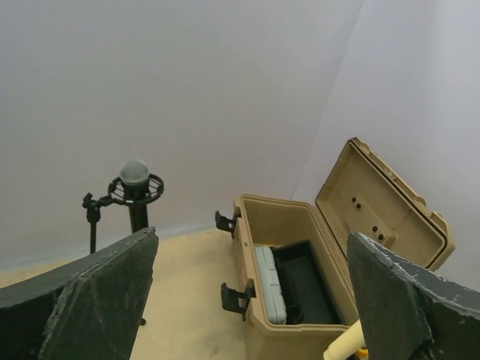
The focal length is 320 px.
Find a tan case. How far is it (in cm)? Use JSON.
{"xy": [367, 202], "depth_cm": 78.8}
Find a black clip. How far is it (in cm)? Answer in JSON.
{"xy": [230, 295], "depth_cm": 64.4}
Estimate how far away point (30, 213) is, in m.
0.707
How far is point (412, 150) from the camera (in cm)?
88.8
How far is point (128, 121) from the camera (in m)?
0.733
